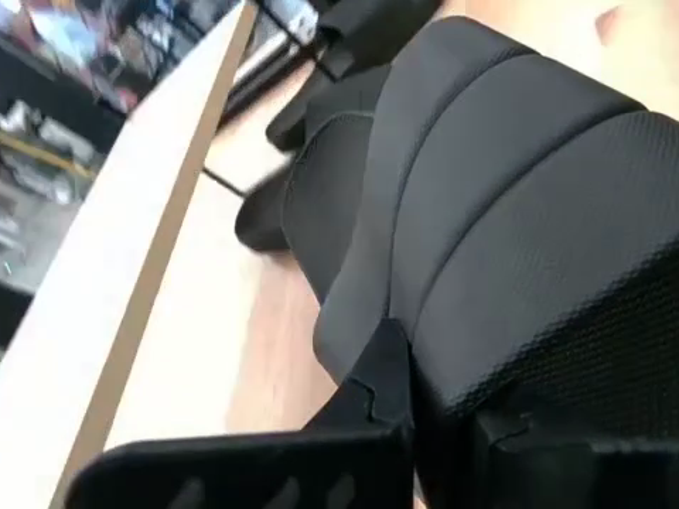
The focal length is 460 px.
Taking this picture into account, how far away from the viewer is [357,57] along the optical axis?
1.536 ft

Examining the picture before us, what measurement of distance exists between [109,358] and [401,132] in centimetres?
16.2

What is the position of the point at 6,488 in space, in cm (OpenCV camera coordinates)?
(-14.0, 9.9, 20.4)

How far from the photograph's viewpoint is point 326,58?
20.14 inches

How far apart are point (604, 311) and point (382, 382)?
0.036 meters

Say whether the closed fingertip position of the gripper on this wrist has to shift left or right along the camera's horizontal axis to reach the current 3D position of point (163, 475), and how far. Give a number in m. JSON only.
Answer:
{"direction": "left", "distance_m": 0.033}

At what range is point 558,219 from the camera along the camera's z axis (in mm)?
75

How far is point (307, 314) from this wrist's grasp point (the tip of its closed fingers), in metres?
0.270

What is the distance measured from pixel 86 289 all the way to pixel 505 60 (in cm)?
26.7

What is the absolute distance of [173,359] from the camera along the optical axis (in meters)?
0.492

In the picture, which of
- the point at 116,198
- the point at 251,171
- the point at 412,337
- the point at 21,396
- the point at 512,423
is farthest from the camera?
the point at 251,171

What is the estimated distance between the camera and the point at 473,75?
10.1 cm

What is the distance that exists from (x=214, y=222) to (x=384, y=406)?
0.568m

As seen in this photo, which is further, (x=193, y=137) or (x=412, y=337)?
(x=193, y=137)

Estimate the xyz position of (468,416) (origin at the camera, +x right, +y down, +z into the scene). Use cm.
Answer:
(2.0, 2.4, 6.7)

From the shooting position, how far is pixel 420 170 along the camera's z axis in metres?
0.104

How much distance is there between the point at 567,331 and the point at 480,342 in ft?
0.046

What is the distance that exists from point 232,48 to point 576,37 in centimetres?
25.1

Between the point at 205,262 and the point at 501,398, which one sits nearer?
the point at 501,398

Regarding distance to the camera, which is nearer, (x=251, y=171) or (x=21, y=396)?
(x=21, y=396)

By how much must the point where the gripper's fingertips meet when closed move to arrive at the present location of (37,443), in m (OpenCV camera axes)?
(-0.151, 0.062, 0.101)

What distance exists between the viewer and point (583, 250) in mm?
70

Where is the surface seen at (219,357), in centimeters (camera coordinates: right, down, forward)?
(-10.9, 9.5, 43.1)

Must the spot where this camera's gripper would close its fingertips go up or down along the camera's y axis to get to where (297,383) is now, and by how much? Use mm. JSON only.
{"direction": "down", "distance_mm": 75}

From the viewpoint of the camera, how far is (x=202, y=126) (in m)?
0.297

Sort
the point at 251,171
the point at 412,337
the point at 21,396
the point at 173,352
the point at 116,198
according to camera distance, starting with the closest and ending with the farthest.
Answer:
the point at 412,337 < the point at 21,396 < the point at 116,198 < the point at 173,352 < the point at 251,171

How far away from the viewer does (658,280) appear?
0.207ft
